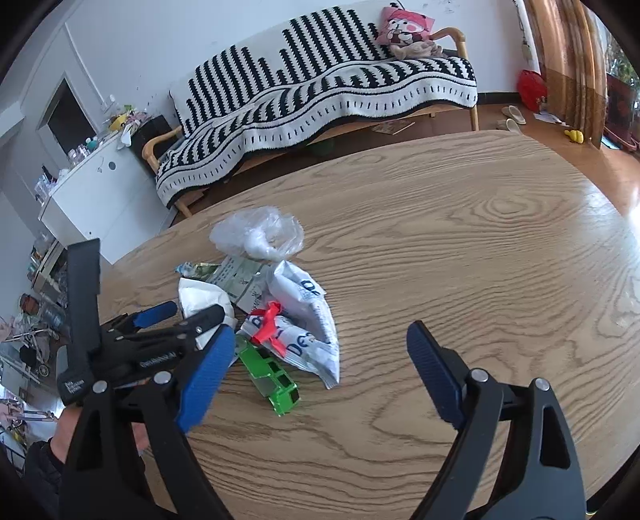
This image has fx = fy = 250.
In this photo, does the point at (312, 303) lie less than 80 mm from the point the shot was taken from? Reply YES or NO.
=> NO
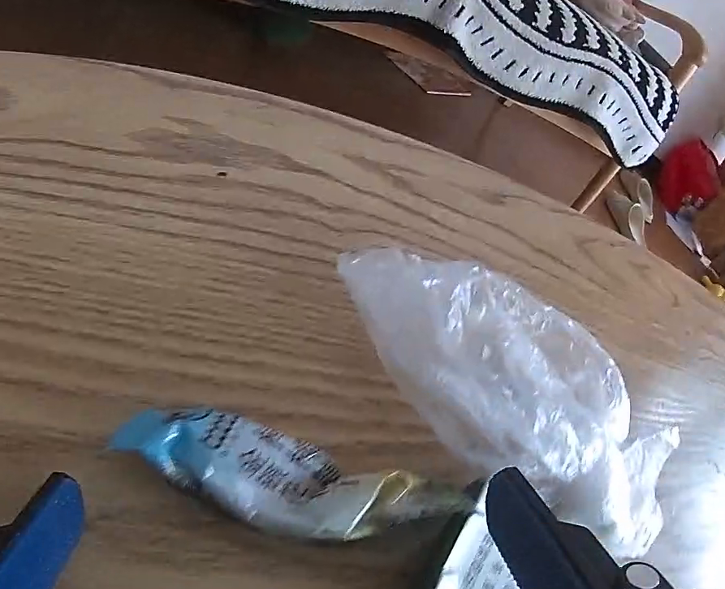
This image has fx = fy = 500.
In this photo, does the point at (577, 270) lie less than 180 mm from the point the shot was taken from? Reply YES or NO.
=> NO
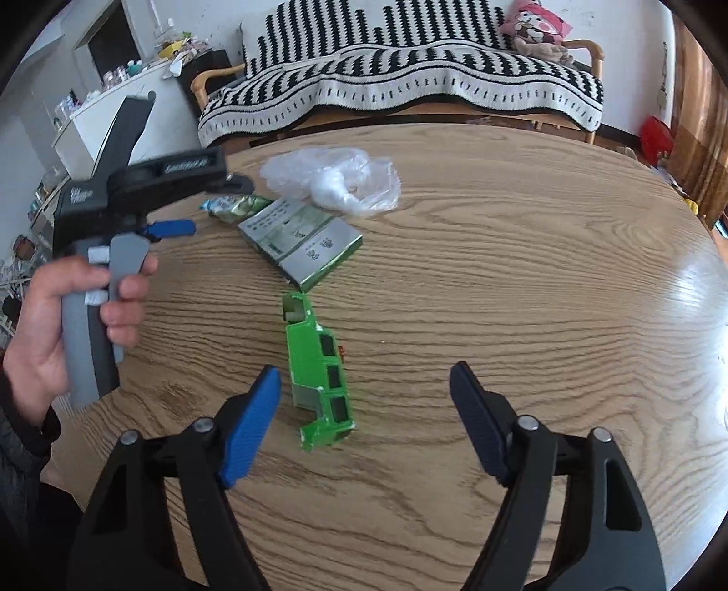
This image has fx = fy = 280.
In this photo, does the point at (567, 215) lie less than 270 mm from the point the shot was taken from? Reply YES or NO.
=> YES
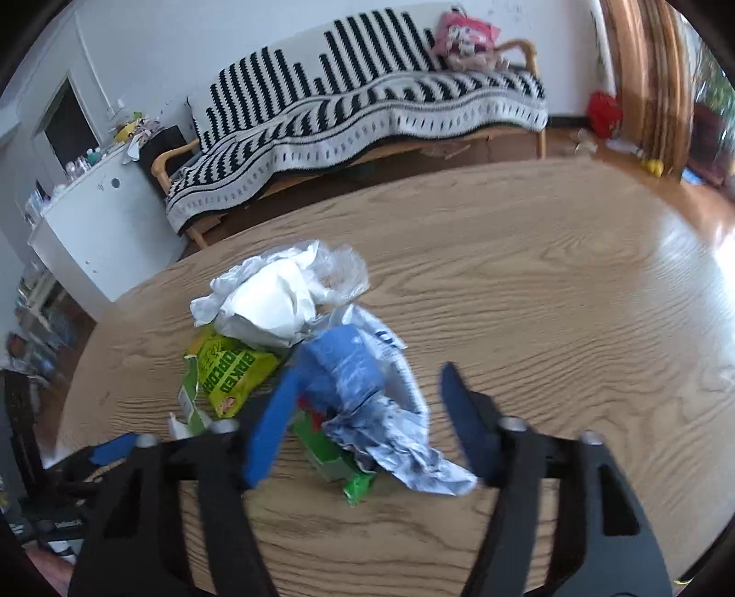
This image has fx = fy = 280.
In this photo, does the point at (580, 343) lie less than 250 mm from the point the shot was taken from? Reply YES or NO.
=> YES
